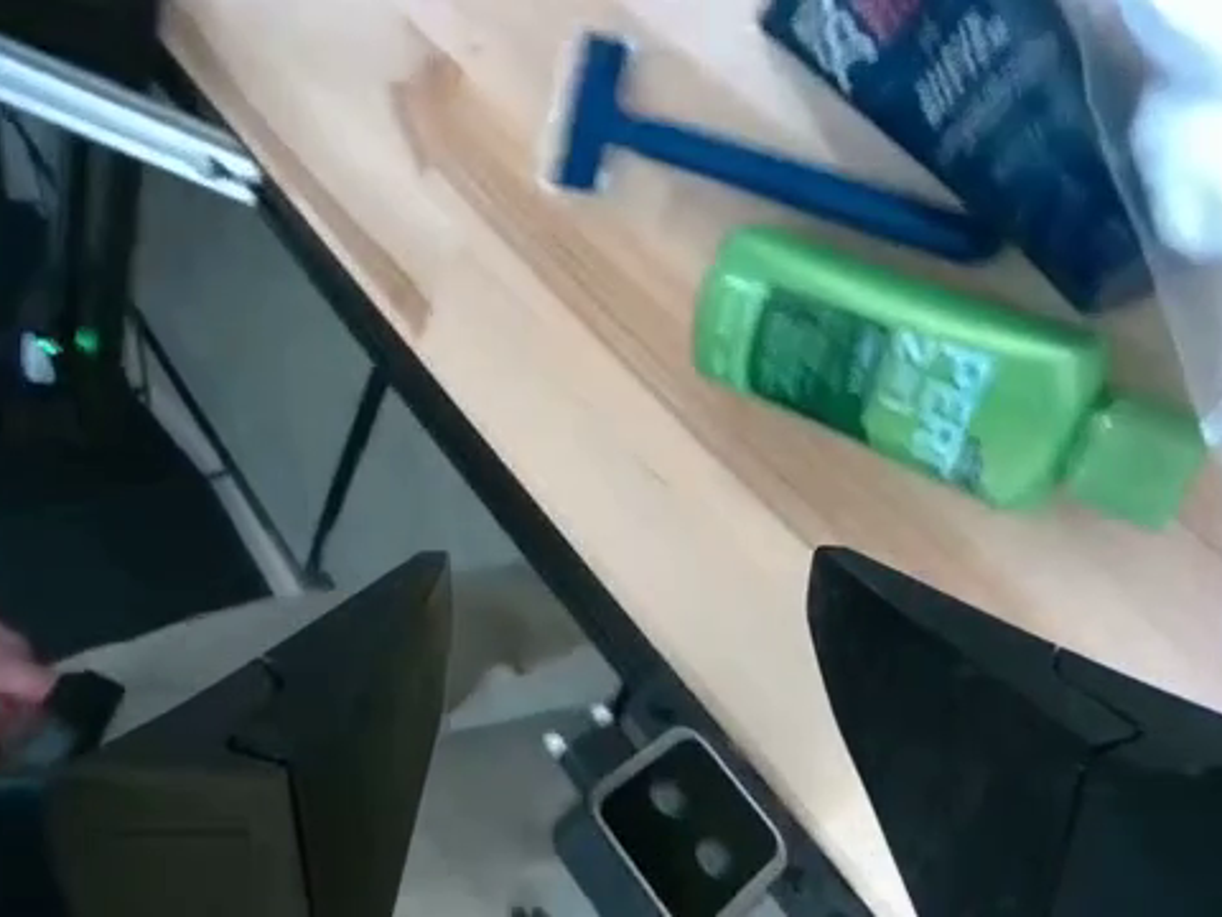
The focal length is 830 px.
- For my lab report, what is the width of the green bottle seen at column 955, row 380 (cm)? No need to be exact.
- Just about 3 cm.
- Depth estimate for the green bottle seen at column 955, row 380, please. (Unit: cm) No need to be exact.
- Approximately 15 cm.
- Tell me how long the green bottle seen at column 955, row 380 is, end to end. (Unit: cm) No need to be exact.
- I'd put the green bottle seen at column 955, row 380 at 10 cm.
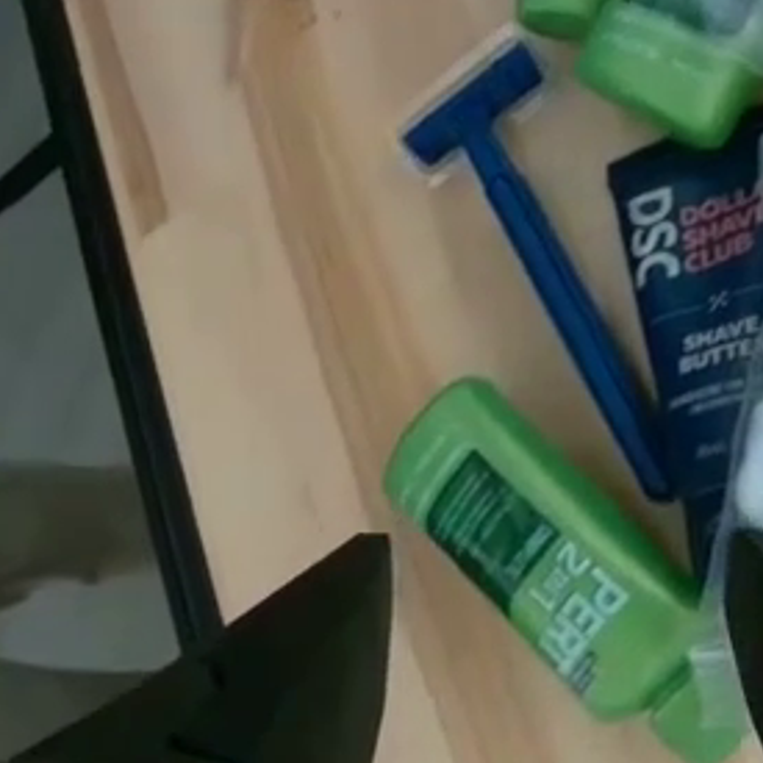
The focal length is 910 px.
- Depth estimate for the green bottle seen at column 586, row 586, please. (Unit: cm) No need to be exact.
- Approximately 19 cm.
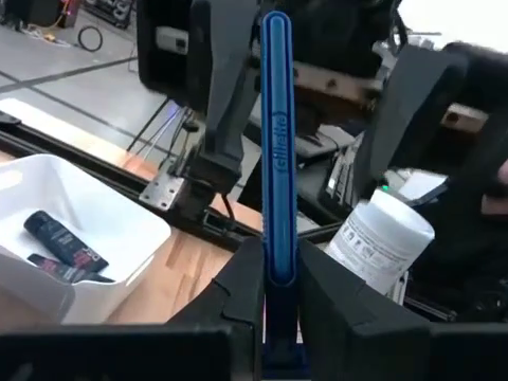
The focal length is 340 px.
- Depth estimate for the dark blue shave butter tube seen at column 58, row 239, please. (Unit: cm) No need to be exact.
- Approximately 40 cm.
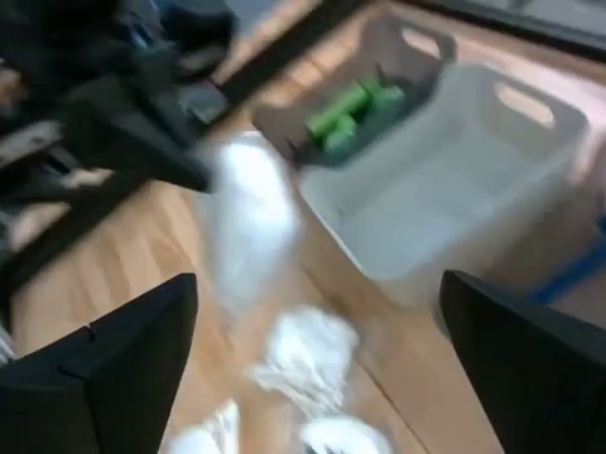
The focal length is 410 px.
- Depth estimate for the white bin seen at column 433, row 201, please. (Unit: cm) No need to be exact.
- Approximately 39 cm.
